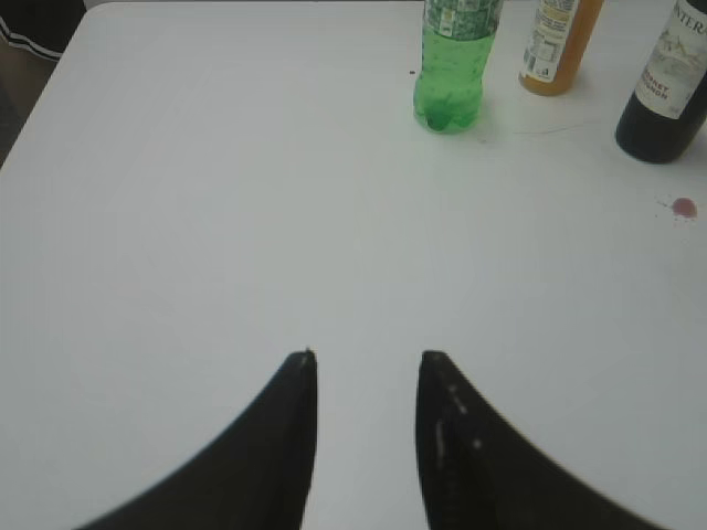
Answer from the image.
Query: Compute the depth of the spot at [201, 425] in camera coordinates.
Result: 29.4 centimeters.
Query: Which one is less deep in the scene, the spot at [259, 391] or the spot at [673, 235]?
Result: The spot at [259, 391].
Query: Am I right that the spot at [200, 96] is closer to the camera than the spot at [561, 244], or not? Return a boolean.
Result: False
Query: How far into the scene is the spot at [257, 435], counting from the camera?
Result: 8.3 centimeters.
